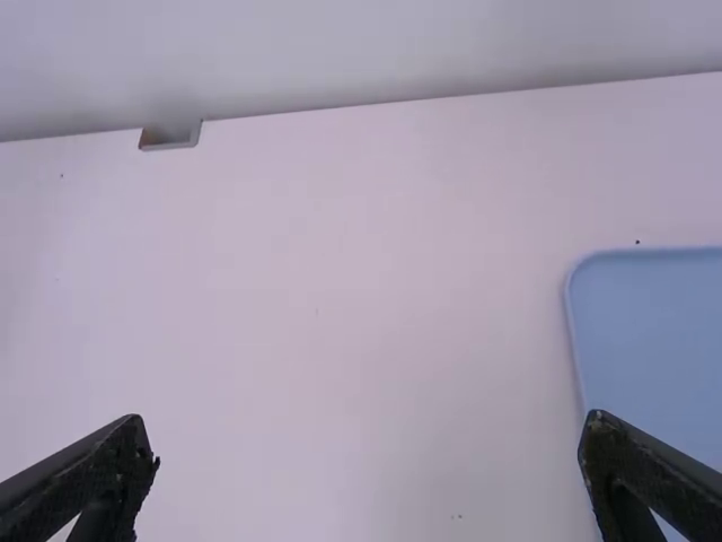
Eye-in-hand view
Q: For my depth test, please say which of the spot at pixel [86, 256] and the spot at pixel [420, 320] is the farther object.
A: That's the spot at pixel [86, 256].
Q: Find the depth of the spot at pixel [302, 208].
A: About 38.8 cm from the camera.
Q: What margin of depth does the spot at pixel [468, 376] have over the spot at pixel [641, 439]?
A: by 23.5 cm
Q: What is the direct line distance between the spot at pixel [420, 320] and the spot at pixel [606, 318]?
A: Straight line: 13.1 cm.
